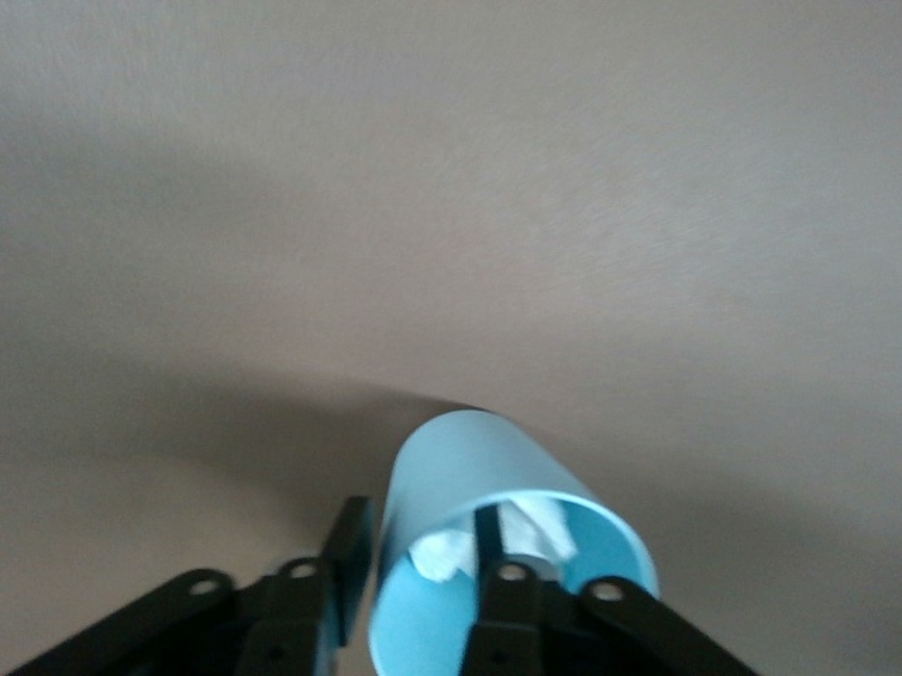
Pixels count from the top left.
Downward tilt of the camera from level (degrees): 74 deg
